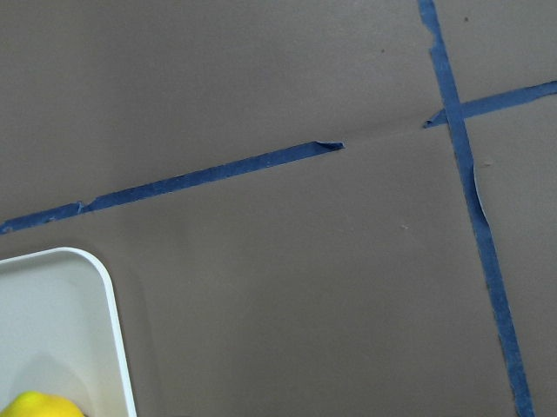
the surface at 19,176 depth: 31.4 cm
the surface at 262,320 depth (from camera): 27.9 cm
sensor-to-surface at 425,88 distance: 26.4 cm
the surface at 179,185 camera depth: 29.2 cm
camera-to-surface at 230,386 distance: 28.2 cm
the surface at 447,45 depth (from camera): 26.3 cm
the surface at 424,18 z-depth: 26.6 cm
